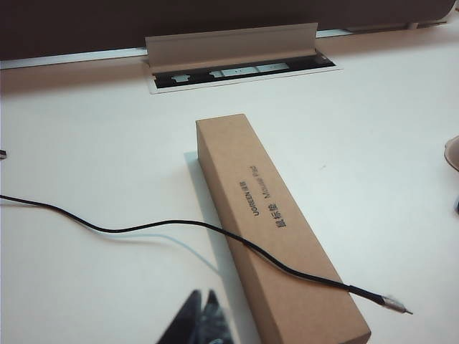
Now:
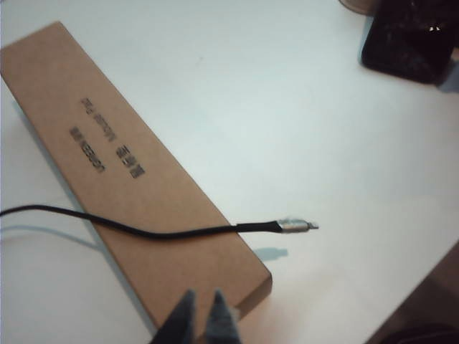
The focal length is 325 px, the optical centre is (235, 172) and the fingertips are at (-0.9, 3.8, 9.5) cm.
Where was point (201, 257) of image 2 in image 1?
[318, 298]
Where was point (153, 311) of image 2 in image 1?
[278, 323]
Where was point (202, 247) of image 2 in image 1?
[320, 291]
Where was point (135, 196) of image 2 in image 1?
[277, 239]
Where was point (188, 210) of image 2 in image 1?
[313, 262]
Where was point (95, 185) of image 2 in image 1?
[250, 222]
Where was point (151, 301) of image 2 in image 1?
[277, 314]
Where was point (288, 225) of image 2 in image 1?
[390, 302]
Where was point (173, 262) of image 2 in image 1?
[297, 293]
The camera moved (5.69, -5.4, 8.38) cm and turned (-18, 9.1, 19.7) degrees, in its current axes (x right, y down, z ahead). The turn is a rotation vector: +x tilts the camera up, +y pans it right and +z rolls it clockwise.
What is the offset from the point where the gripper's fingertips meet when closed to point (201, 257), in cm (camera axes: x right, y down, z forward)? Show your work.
Same point in image 1: (318, 298)
Lens distortion: small
With the camera's turn undone = (318, 298) rotated by (18, -9.1, -19.7) degrees = (280, 166)
Disparity in y = 166 - 257 = -91 px
Pixels from centre = 166 - 172 = -6 px
Depth = (focal length * move down - pixels from centre * move ahead) / disparity = (325 * (-5.4) - (-6) * 8.38) / (-91) = (-1755 - (-50.28)) / (-91) = -1704.72 / (-91) = 18.7 cm
Right of the camera = (x - centre x) * depth / focal length = (201 - 235) * 18.7 / 325 = -2.0 cm
Down from the camera = (y - centre y) * depth / focal length = (257 - 172) * 18.7 / 325 = 4.9 cm
From the fingertips = (right, down, depth) - fingertips = (-2.0, 4.9, 18.7) - (-0.9, 3.8, 9.5) = (-1.1, 1.1, 9.2) cm
Between the fingers? no
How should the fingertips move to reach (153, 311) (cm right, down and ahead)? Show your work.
Same point in image 1: (278, 323)
Lens distortion: small
With the camera's turn undone = (278, 323) rotated by (18, -9.1, -19.7) degrees = (253, 199)
Disparity in y = 199 - 311 = -112 px
Pixels from centre = 199 - 172 = 27 px
Depth = (focal length * move down - pixels from centre * move ahead) / disparity = (325 * (-5.4) - 27 * 8.38) / (-112) = (-1755 - 226.26) / (-112) = -1981.26 / (-112) = 17.7 cm
Right of the camera = (x - centre x) * depth / focal length = (153 - 235) * 17.7 / 325 = -4.5 cm
Down from the camera = (y - centre y) * depth / focal length = (311 - 172) * 17.7 / 325 = 7.6 cm
From the fingertips = (right, down, depth) - fingertips = (-4.5, 7.6, 17.7) - (-0.9, 3.8, 9.5) = (-3.6, 3.8, 8.2) cm
Between the fingers? no
